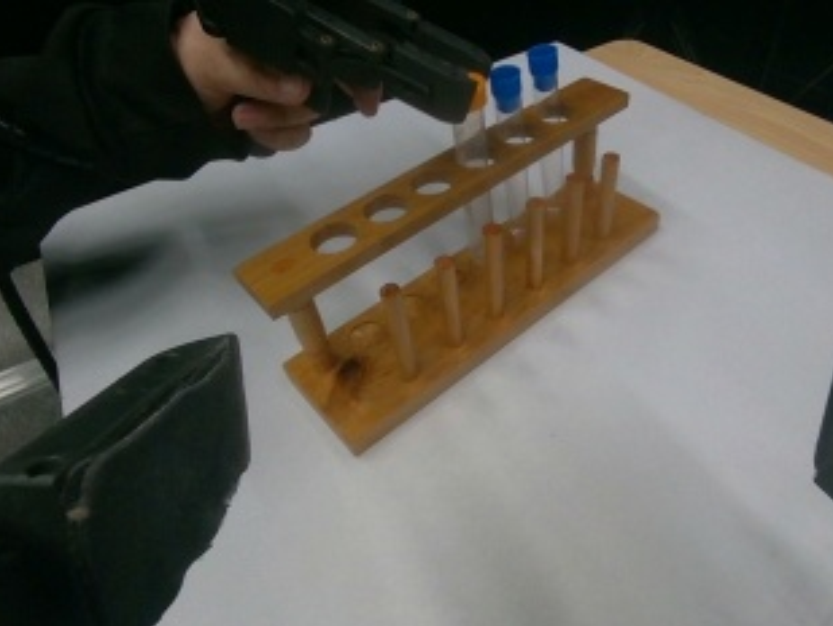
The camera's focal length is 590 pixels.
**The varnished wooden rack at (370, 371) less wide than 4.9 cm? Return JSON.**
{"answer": false}

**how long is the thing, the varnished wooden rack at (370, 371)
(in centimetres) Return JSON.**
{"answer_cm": 20.7}

